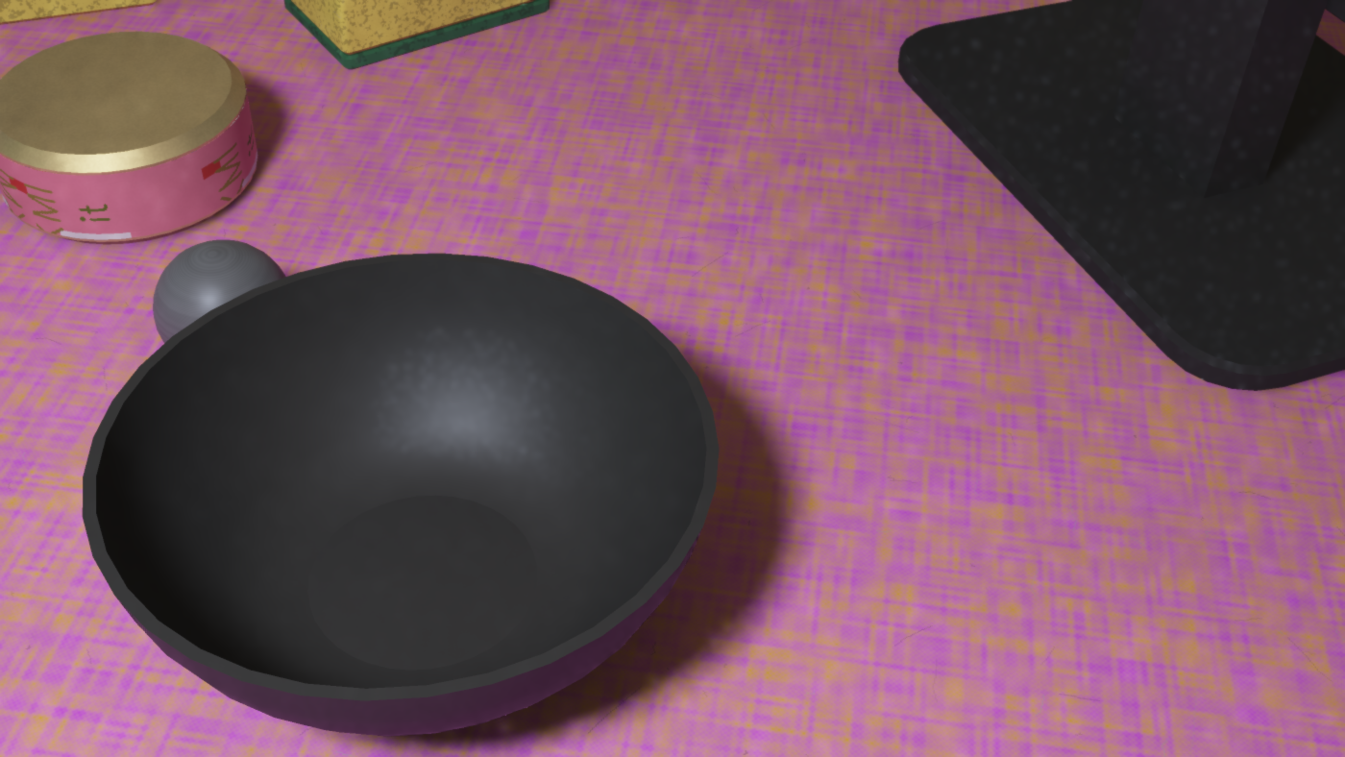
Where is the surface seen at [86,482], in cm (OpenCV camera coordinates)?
(-13.4, 2.4, 34.9)

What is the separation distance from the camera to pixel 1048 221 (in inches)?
20.39

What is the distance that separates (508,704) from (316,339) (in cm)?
13.6

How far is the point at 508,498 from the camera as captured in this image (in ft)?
1.36

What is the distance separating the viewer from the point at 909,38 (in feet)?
1.96

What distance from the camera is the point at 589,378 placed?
414 mm

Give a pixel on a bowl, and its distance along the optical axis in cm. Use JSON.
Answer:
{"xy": [402, 490], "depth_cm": 41.7}

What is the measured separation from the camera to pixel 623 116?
0.57 m

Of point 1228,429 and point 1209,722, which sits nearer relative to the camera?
point 1209,722

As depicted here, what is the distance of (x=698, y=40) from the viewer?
2.006 ft

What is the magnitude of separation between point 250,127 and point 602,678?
24.9cm

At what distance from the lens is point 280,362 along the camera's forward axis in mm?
411

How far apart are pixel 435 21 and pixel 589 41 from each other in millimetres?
61

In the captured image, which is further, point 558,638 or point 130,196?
point 130,196

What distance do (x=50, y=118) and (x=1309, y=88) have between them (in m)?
0.45

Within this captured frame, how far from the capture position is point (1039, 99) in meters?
0.57

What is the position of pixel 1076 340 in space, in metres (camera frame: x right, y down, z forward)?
(0.127, -0.012, 0.481)
